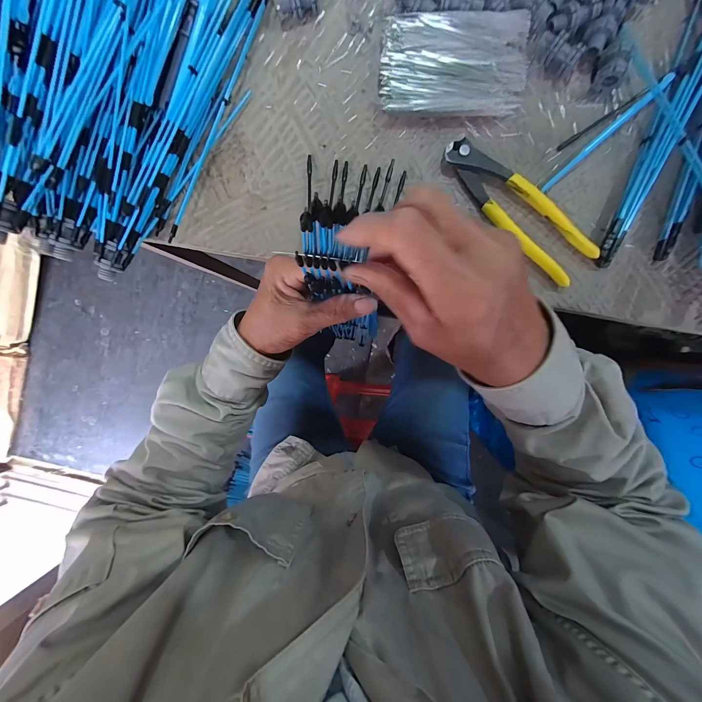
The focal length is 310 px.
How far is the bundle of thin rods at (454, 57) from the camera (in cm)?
28.6
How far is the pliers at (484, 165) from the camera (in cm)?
28.6
